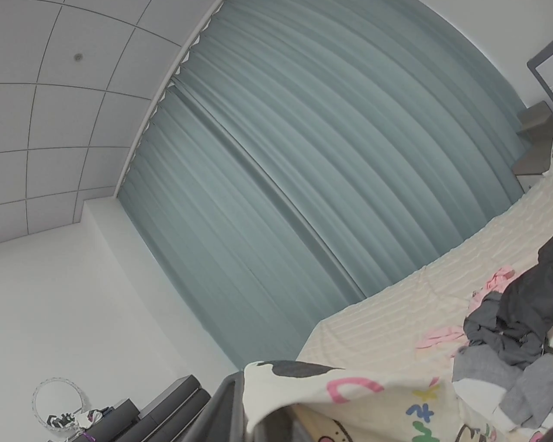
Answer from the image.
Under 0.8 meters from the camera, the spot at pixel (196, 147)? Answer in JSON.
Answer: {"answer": false}
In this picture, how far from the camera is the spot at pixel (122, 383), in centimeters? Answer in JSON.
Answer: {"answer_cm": 145.3}
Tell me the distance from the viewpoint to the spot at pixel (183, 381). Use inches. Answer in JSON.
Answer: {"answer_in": 65.1}
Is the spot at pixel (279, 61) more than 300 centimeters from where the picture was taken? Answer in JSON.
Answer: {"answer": false}
